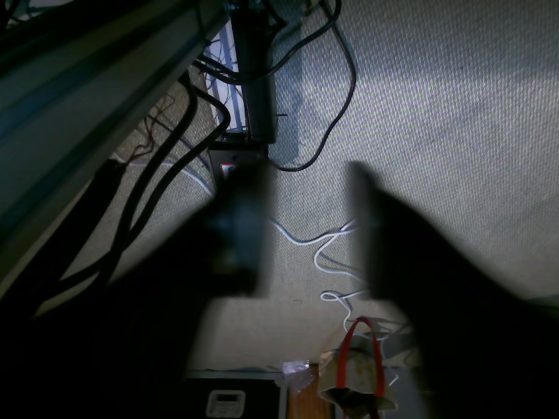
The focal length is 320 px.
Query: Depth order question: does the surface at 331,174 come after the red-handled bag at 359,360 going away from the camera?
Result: No.
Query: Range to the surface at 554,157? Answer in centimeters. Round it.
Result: Close to 62 centimeters.
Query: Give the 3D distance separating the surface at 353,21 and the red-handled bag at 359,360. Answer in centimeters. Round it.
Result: About 111 centimeters, straight-line.
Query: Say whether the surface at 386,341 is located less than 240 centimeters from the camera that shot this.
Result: Yes.
